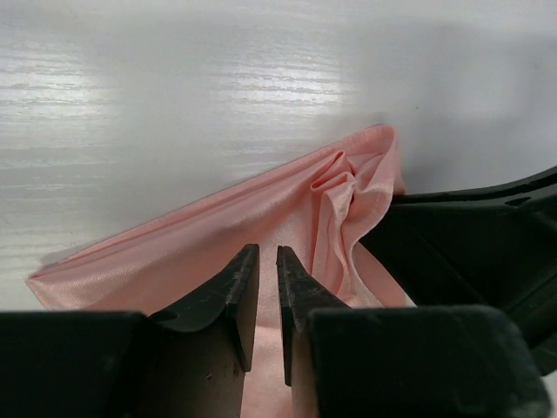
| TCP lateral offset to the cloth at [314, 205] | Right by 2.4 centimeters |
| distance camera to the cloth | 17.9 centimeters |
